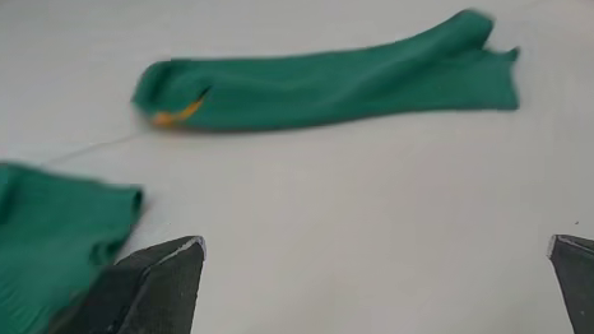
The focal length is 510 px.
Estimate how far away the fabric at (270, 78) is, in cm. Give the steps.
Actual size ≈ 21.5 cm
Edges: (137, 89), (515, 58)
Size in pixels = sqrt((515 - 137)^2 + (89 - 58)^2) = 379 px
Depth = focal length * actual size / size in pixels = 510 * 21.5 / 379 = 28.9 cm
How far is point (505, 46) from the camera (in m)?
0.336
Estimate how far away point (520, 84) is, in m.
0.298
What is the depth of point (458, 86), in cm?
28.2
